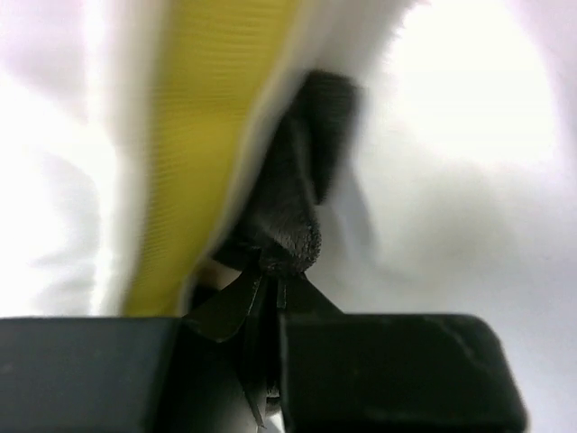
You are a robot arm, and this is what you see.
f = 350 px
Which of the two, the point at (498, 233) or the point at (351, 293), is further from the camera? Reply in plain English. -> Comparing the point at (351, 293) and the point at (498, 233), the more distant object is the point at (351, 293).
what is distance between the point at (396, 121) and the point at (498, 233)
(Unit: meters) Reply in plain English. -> A string stretched from the point at (396, 121) to the point at (498, 233) would measure 0.047 m.
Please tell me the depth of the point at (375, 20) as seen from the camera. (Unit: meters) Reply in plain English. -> The point at (375, 20) sits 0.101 m from the camera.
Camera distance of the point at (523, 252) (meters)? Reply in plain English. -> The z-distance from the camera to the point at (523, 252) is 0.109 m.
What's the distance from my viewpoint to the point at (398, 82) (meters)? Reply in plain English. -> The image puts the point at (398, 82) at a depth of 0.105 m.
